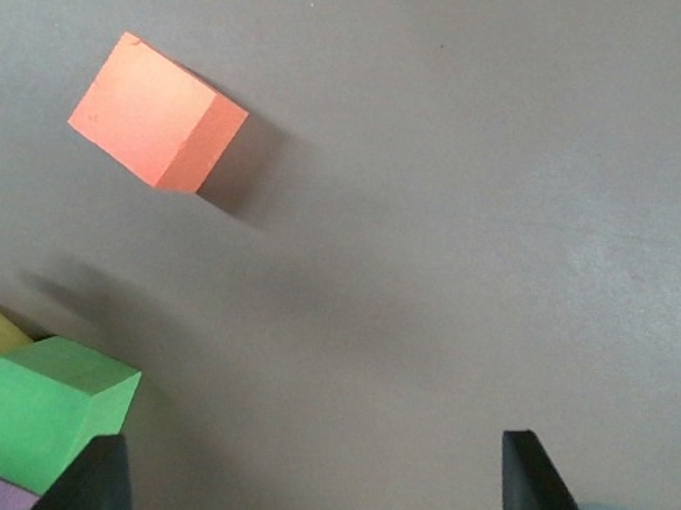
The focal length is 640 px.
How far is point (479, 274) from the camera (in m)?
0.361
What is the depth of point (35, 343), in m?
0.367
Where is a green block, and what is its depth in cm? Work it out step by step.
Position in the image: (53, 392)
Edge pixels: (20, 486), (77, 344)
Size in the image = √((77 - 20)² + (486 - 344)²) = 153 px
True size ≈ 8.2 cm
Distance from the camera = focal length × true size / size in the image = 640 × 8.2 / 153 = 34.3 cm
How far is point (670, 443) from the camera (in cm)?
34.5
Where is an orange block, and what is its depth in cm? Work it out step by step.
Position in the image: (166, 125)
Edge pixels: (96, 79), (217, 160)
Size in the image = √((217 - 96)² + (160 - 79)²) = 146 px
True size ≈ 7.8 cm
Distance from the camera = focal length × true size / size in the image = 640 × 7.8 / 146 = 34.2 cm
